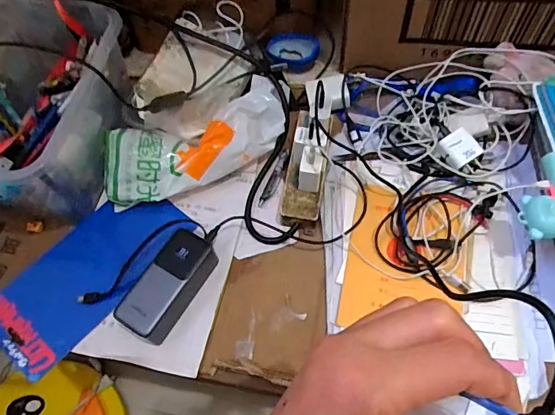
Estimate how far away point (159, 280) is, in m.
0.491
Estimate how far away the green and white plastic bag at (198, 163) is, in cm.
59.7
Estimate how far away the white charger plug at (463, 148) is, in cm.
56.0
